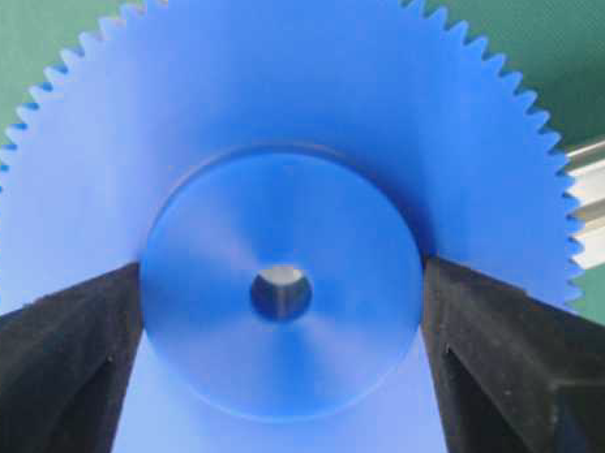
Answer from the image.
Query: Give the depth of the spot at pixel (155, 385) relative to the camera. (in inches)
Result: 6.5 inches
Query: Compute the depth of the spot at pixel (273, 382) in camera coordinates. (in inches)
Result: 6.2 inches
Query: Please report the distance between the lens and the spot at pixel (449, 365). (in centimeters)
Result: 13.5 centimeters
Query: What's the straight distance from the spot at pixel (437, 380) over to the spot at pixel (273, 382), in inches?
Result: 1.3 inches
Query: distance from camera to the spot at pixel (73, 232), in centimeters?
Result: 15.9 centimeters
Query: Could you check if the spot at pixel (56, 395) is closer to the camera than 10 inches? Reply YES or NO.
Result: YES
